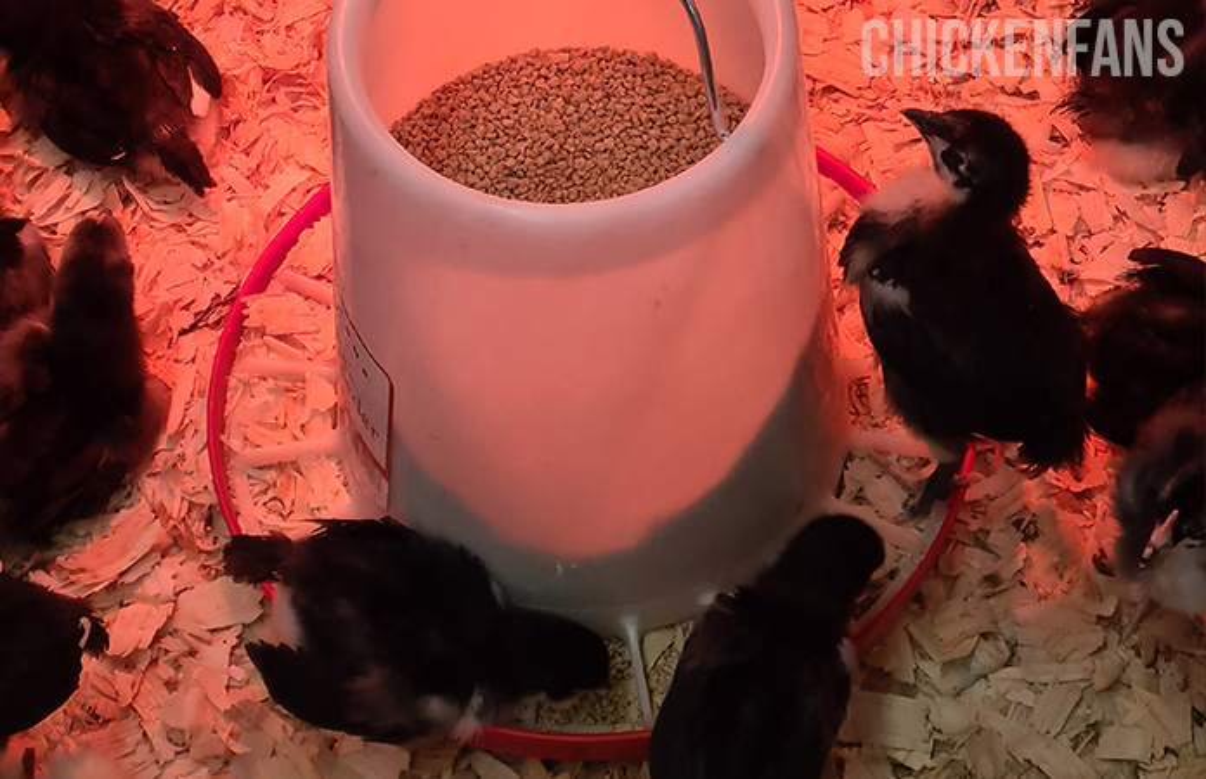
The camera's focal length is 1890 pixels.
How wide is the black and white chick seen at (967, 303), so I know how far to open the claw? Roughly is fine.
Answer:
around 81 mm
What does the pile of feed pellets seen at (565, 123) measure lengthwise? Roughly is fine.
Answer:
around 155 mm
How far away from the viewer does the white label on feeder seen at (364, 397) sit? Roughly is fine.
Answer:
around 807 mm
